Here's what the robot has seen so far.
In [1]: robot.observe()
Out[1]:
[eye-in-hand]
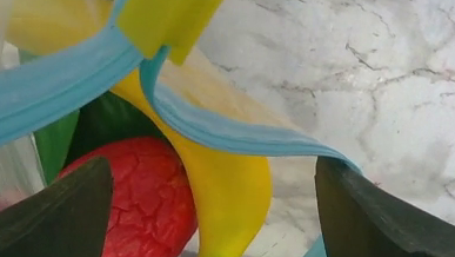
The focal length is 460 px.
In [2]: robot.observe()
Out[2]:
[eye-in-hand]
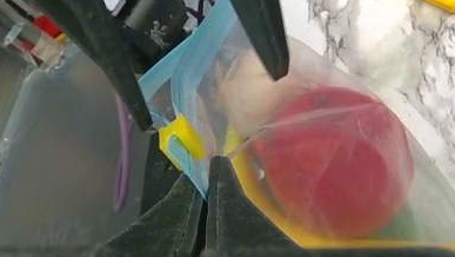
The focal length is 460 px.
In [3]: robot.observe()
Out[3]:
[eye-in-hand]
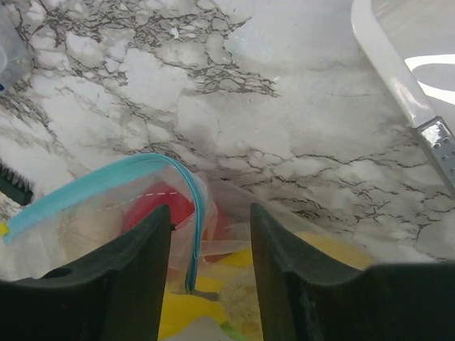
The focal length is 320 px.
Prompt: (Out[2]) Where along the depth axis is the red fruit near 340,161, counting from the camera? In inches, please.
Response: 8.4

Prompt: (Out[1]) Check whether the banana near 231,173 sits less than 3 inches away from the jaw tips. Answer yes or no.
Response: yes

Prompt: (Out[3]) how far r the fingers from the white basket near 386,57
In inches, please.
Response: 4.0

